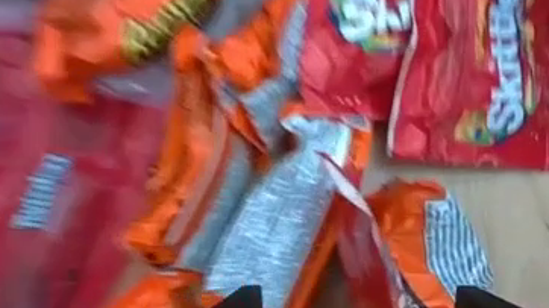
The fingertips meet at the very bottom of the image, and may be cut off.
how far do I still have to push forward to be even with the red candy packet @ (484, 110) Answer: Around 6.5 cm.
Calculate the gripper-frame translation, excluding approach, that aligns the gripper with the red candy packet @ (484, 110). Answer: 4.5 cm to the right; 3.1 cm up.
